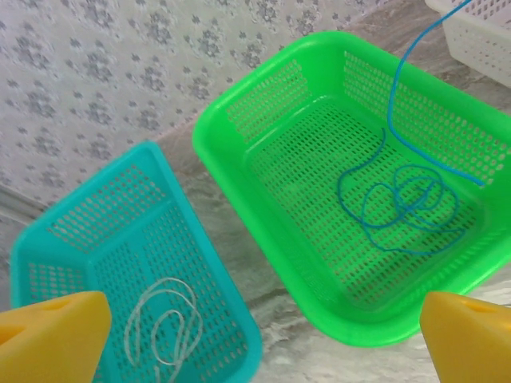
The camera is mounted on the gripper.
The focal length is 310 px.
The horizontal and vertical correction to target the white basket seen at (477, 31) is 9.7 in to the right and 3.3 in up.
In the gripper's forward direction, the gap from the tips to the white basket seen at (477, 31) measures 13.3 in.
Along the tool axis, the green plastic basket seen at (302, 120) sits beyond the tool tip by 17.1 in.
Aligning the TCP with the green plastic basket seen at (302, 120) requires a shift to the right.
